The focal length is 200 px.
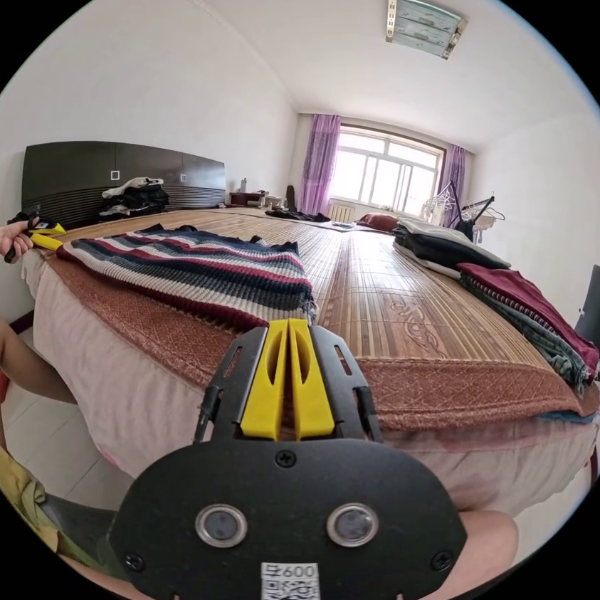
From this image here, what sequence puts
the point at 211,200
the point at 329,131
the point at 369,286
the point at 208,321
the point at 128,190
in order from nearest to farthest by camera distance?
1. the point at 208,321
2. the point at 369,286
3. the point at 128,190
4. the point at 211,200
5. the point at 329,131

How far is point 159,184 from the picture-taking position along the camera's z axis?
121.6 centimetres

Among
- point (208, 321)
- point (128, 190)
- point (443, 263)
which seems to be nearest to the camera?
point (208, 321)

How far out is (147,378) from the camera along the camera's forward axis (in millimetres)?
175

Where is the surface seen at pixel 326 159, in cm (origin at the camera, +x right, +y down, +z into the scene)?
(74.0, -368.7, 457.7)

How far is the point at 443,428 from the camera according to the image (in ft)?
0.419

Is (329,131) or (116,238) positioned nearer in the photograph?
(116,238)

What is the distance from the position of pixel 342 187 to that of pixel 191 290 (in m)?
5.804

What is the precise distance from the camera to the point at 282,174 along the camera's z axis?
4.614 m

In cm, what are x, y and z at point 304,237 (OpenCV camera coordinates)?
(2.7, -31.3, 98.5)

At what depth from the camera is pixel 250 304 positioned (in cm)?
29.5

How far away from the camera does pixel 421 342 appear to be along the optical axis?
236 mm

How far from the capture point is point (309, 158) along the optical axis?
4640 mm

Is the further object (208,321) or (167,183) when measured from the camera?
(167,183)

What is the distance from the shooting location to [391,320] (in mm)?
288

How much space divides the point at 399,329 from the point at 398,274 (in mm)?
294

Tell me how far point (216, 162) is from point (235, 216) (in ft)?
6.462

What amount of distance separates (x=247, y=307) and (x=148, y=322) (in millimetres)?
147

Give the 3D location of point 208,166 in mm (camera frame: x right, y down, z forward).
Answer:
(-1290, -1908, 2333)

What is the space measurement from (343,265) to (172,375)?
0.539m

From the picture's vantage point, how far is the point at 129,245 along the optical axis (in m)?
0.443

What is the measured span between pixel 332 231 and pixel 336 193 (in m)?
4.576

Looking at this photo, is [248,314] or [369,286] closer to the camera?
[248,314]
